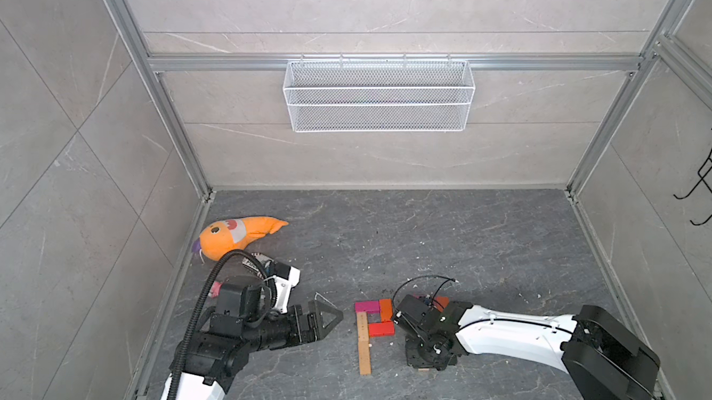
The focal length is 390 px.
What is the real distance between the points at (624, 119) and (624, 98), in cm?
7.1
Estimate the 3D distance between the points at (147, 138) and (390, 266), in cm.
69.9
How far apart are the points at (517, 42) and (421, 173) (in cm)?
45.2
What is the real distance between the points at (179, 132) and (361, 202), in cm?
54.8
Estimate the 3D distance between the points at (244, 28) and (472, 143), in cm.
67.4
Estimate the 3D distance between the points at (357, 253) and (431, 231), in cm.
22.6
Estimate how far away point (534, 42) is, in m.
0.916
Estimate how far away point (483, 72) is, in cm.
97.7
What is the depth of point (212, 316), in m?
0.570
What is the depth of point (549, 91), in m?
1.019
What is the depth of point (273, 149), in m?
1.150
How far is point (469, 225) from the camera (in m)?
1.142
